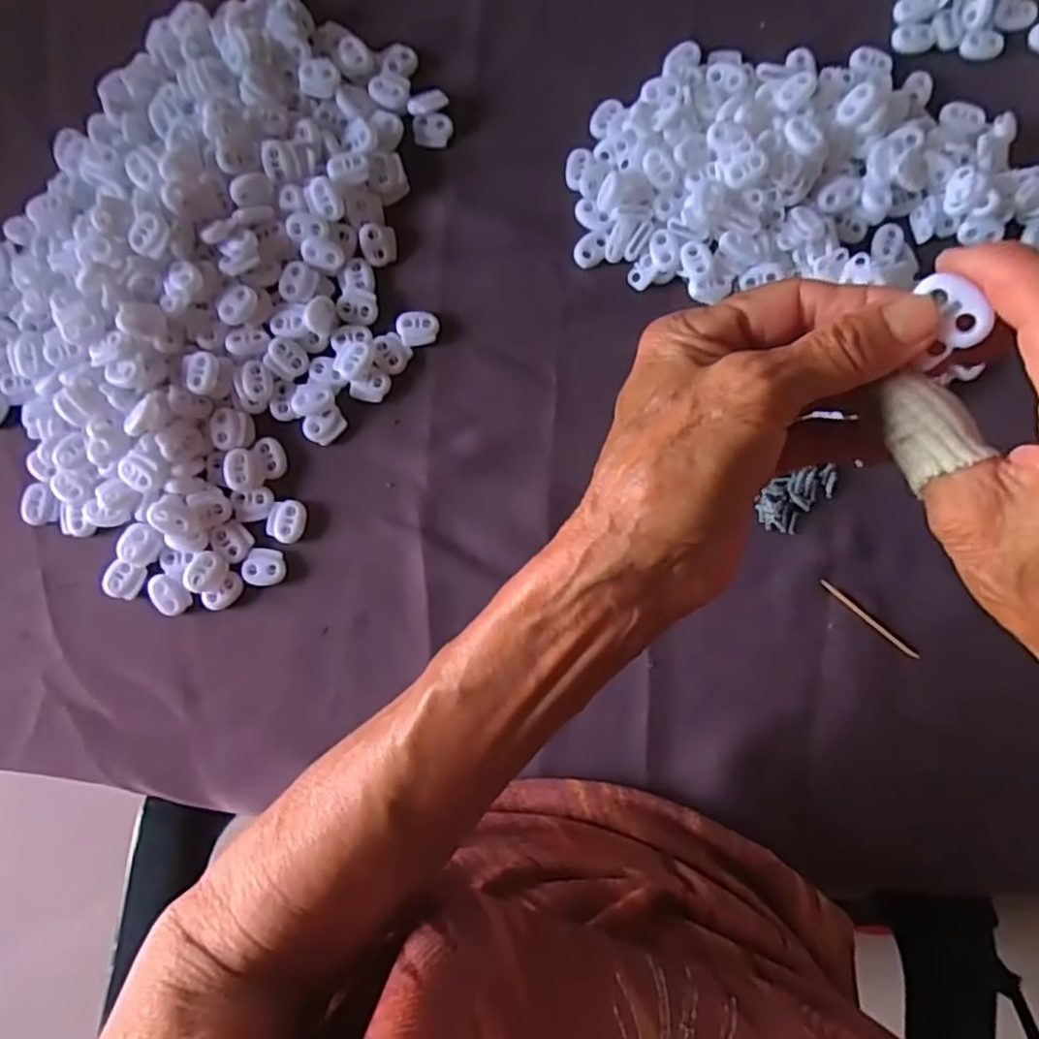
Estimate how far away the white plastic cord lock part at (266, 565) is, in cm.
36.8
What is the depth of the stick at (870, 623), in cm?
36.5
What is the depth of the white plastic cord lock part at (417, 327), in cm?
37.8
